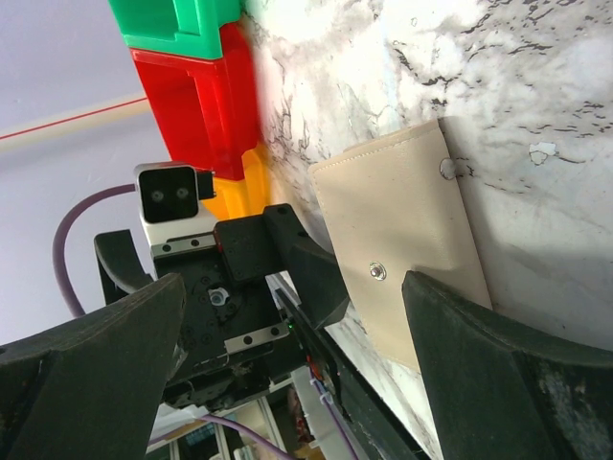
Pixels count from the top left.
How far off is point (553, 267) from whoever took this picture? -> 10.2 cm
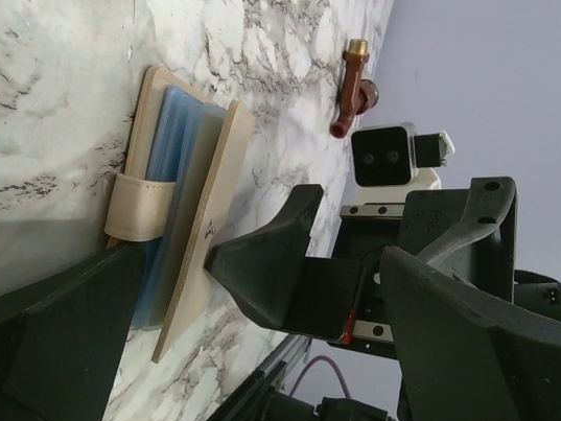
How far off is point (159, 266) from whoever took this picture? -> 16.4 cm
